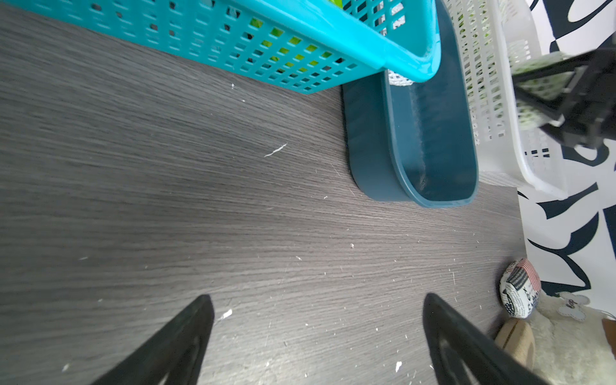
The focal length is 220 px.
[request] Would a gripper nudging the dark blue tub at x=409, y=129 straight to the image's closest side edge push it right or left?
A: left B: right
[reply] B
[request] Laying a cloth over one half of the frame, right or left, which half leaves the dark blue tub at x=409, y=129 uncovered?
A: left B: right
[reply] A
